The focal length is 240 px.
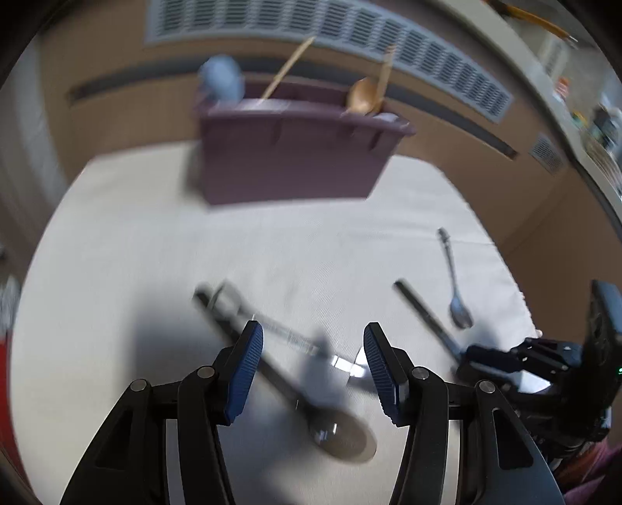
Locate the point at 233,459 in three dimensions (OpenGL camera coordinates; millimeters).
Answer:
(-47, -116, -100)

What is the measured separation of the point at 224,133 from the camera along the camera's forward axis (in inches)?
5.68

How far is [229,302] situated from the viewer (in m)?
0.16

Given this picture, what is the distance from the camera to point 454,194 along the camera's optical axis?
1.114 ft

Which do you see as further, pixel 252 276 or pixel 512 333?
pixel 512 333

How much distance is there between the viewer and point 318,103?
8.36 inches

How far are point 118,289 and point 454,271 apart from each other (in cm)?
31.8

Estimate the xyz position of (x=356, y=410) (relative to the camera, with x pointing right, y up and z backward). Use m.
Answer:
(0.029, -0.098, -0.135)

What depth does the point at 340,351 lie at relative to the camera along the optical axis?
0.16 meters

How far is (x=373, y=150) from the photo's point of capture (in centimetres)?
20.0

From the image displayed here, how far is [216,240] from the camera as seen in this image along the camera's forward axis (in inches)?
7.28

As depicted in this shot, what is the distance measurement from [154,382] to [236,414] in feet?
0.29

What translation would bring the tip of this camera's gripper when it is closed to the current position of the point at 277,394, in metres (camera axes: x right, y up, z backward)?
(-0.021, -0.047, -0.001)

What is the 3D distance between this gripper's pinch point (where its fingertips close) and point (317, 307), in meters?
0.04

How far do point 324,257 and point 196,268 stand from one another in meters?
0.10

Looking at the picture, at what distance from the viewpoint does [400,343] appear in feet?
0.56

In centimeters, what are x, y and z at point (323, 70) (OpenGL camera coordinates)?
(1.4, 24.5, -23.2)

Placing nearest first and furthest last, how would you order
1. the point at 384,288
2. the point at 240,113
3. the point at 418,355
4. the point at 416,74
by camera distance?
the point at 240,113
the point at 418,355
the point at 384,288
the point at 416,74

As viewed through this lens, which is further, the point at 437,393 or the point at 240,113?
the point at 240,113

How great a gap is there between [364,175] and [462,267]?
0.15 metres

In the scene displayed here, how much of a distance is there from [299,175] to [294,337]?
5.41 inches

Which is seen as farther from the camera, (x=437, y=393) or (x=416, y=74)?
(x=416, y=74)

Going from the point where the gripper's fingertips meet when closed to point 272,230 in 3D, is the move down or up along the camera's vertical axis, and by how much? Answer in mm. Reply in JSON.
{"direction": "up", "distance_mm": 63}

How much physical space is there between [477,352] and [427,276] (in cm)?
9.1

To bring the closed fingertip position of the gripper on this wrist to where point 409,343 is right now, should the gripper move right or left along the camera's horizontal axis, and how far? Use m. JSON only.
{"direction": "right", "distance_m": 0.078}

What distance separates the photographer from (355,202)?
0.832 ft

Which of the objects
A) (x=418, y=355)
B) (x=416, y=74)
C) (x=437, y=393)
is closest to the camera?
(x=437, y=393)
